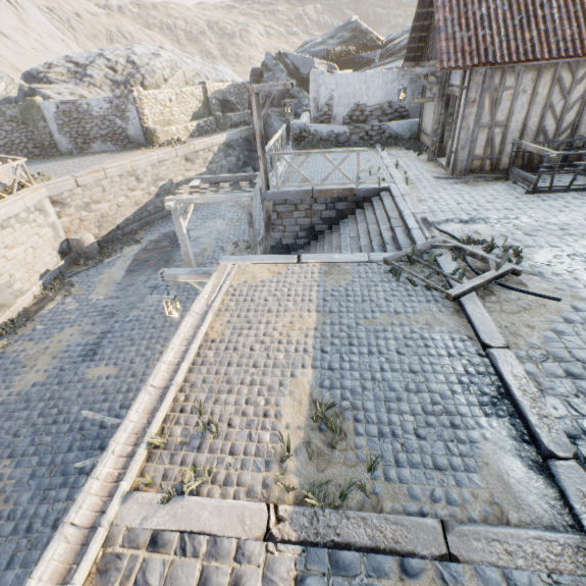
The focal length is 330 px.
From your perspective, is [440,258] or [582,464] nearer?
[582,464]

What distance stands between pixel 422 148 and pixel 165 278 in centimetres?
1157

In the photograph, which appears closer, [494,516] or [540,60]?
[494,516]

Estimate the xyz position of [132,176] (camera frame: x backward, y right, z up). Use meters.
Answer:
(-16.73, -8.39, 6.11)

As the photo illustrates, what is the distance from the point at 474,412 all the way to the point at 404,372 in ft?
2.71

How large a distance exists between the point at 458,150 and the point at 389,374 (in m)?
8.86

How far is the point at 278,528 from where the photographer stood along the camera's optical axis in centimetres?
278

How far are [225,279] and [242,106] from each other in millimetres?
25849

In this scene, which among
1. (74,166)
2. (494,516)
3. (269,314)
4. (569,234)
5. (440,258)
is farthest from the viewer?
(74,166)

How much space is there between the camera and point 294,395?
3.92 meters

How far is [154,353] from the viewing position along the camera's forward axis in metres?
9.45

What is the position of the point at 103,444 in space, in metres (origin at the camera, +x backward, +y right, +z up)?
(-7.16, -4.16, -3.31)

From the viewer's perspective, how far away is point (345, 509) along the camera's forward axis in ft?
9.53

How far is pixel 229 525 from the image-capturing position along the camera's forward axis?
2.82 metres

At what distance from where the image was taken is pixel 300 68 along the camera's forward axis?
22.8m

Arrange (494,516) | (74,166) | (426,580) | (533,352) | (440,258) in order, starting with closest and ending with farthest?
(426,580)
(494,516)
(533,352)
(440,258)
(74,166)

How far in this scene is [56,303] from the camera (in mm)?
12039

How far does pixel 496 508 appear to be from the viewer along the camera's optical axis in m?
2.84

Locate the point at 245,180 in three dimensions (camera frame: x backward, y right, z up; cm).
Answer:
(-2341, -350, 819)

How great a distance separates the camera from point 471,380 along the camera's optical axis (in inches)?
155

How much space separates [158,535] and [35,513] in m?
5.35

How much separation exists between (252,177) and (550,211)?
1008 cm

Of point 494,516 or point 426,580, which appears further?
point 494,516
